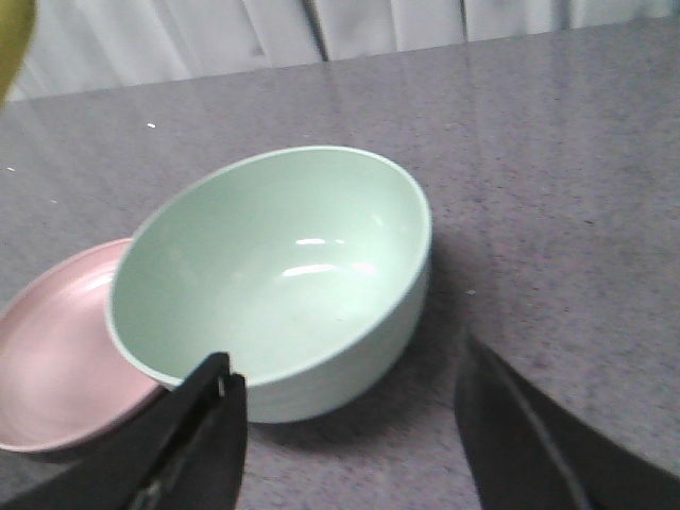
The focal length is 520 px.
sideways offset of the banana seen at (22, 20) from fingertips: left 159 mm
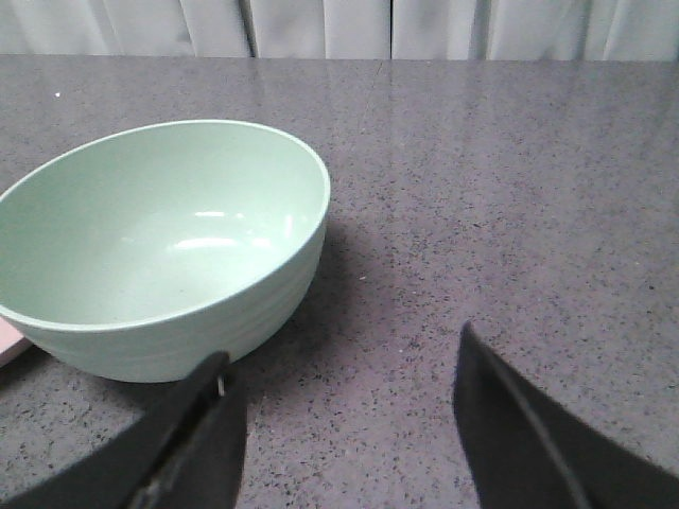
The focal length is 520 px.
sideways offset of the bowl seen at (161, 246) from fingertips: left 134 mm
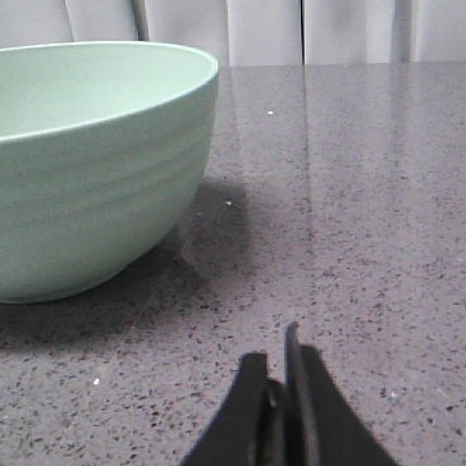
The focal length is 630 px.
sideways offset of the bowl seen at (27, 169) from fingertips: left 90 mm
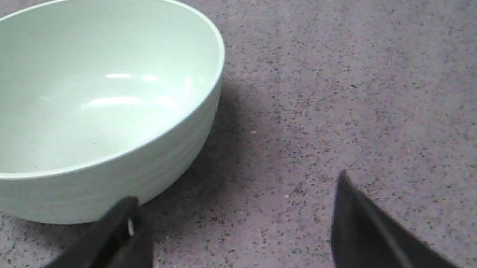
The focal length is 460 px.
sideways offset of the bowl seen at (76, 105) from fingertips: left 135 mm
